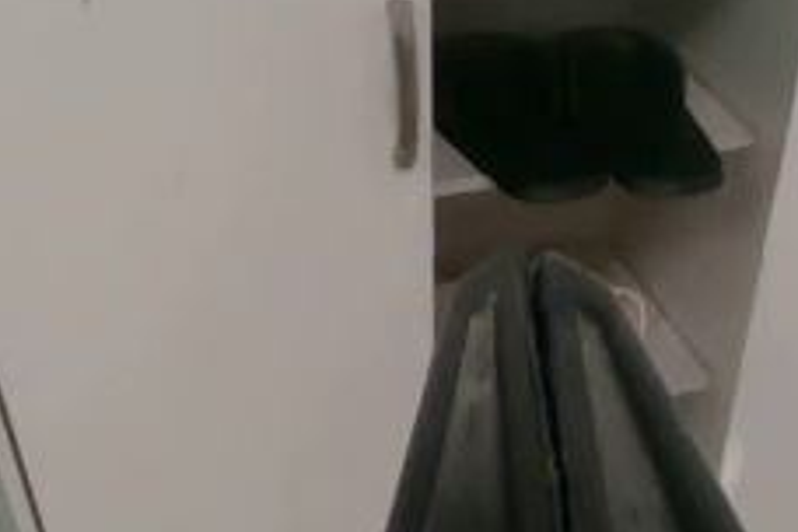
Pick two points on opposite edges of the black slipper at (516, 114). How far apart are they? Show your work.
Real size ~ 7.3 cm
Edges: (453, 142), (559, 96)
Apparent size = sqrt((559 - 453)**2 + (142 - 96)**2) = 116 px
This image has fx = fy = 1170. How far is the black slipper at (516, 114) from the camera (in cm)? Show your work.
Depth = focal length * real size / apparent size = 1170 * 7.3 / 116 = 73.6 cm
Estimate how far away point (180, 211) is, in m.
0.570
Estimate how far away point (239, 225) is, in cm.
58.3
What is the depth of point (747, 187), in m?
0.713
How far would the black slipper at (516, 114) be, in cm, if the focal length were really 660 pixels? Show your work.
Depth = focal length * real size / apparent size = 660 * 7.3 / 116 = 41.5 cm
